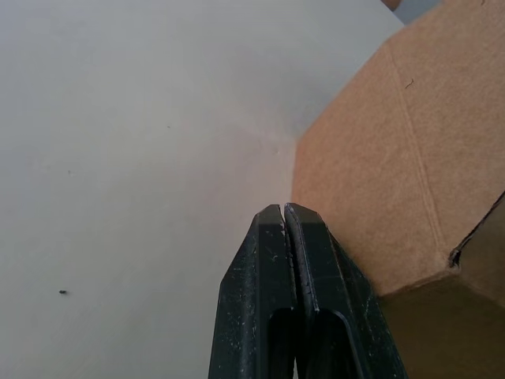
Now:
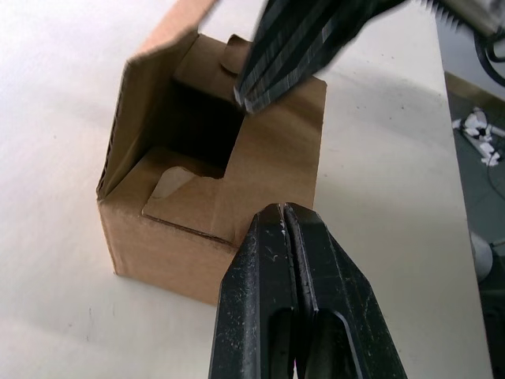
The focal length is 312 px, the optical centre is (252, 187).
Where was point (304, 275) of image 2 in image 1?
on the gripper
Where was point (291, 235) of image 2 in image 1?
on the gripper
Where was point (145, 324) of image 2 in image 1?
out of view
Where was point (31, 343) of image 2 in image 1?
out of view
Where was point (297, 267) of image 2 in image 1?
on the gripper
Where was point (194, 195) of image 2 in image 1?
out of view
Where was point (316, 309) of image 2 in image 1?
on the gripper
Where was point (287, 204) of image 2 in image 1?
on the gripper
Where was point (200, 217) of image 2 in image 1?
out of view
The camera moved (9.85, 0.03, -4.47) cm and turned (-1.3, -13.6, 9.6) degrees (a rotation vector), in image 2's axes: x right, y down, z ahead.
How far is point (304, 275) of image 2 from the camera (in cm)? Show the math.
Same point in image 1: it moves with the camera, so can't triangulate
Depth: about 6.2 cm
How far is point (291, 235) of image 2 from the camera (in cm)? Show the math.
Same point in image 1: it moves with the camera, so can't triangulate
Depth: about 7.7 cm
